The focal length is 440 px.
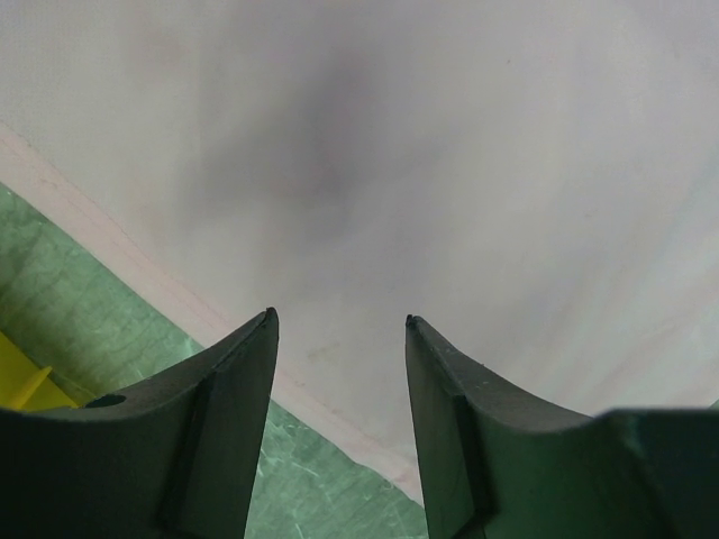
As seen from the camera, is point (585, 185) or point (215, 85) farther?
point (585, 185)

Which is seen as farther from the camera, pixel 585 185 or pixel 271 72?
pixel 585 185

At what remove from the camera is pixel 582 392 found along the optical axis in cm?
28.5

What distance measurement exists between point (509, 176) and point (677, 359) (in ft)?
0.620

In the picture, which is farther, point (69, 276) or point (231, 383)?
point (69, 276)

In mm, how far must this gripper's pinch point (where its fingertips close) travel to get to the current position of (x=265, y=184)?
83

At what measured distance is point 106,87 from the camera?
173mm

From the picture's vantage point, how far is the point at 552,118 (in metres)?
0.212

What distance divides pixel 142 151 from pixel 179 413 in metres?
0.148

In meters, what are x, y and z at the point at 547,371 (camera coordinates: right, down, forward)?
(0.118, 0.062, 0.272)

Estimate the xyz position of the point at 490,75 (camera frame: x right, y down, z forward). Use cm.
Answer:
(6.0, -9.0, 19.9)

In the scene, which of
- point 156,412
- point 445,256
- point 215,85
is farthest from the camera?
point 445,256

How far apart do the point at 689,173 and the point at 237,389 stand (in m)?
0.263

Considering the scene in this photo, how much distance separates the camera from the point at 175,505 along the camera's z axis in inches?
2.79

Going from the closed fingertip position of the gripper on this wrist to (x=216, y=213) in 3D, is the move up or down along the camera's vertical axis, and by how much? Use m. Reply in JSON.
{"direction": "up", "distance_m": 0.044}

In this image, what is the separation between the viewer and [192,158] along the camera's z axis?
18.9 cm

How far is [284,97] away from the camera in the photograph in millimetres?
186

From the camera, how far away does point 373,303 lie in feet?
0.759

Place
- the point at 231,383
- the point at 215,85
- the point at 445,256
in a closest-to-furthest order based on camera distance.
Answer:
1. the point at 231,383
2. the point at 215,85
3. the point at 445,256

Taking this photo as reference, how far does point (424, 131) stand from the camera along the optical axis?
20.3 centimetres

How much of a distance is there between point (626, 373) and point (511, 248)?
5.26 inches

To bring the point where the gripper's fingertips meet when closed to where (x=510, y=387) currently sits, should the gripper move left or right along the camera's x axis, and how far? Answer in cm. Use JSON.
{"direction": "right", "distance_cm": 3.6}

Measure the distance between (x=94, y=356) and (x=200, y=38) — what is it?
155 millimetres

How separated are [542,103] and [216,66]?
149 millimetres

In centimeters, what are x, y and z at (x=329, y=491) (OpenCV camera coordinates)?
(-1.8, 13.8, 27.6)

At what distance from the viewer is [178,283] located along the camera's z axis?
0.681 feet

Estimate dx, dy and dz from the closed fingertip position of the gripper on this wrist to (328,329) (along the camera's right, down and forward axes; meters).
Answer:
(-0.010, 0.012, 0.083)
